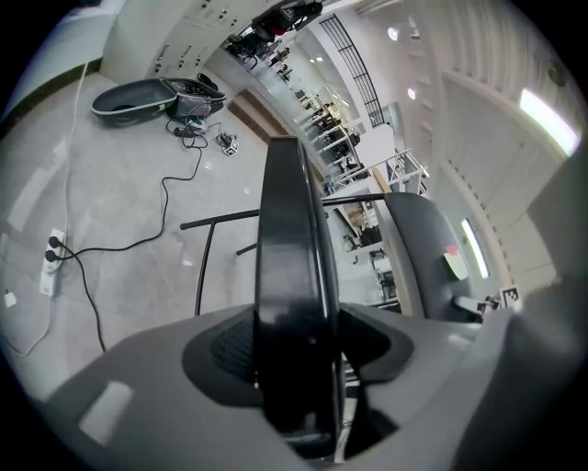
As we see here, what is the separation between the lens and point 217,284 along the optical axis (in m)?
0.553

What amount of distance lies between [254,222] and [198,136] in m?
0.680

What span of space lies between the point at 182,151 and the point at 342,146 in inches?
184.60

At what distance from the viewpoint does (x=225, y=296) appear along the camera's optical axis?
1.852 feet

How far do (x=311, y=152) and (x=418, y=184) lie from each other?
214.5 cm

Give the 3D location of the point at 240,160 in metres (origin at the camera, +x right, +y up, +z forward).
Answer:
(-0.448, 0.587, 0.948)

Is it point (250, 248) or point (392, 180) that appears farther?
point (392, 180)

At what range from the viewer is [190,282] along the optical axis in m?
0.461

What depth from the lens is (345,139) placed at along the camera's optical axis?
9.460ft

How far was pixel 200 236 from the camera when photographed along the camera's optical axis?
55.9 cm

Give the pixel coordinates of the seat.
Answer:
(424, 248)

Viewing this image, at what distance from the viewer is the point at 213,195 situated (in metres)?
0.677

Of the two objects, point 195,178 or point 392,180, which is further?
point 392,180

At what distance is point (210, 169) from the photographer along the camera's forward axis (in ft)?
2.295

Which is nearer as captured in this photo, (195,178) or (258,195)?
(195,178)

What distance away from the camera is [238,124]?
1055 mm

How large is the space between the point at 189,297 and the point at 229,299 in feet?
0.593

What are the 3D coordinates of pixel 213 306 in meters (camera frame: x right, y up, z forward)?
(-0.363, -0.303, 0.504)
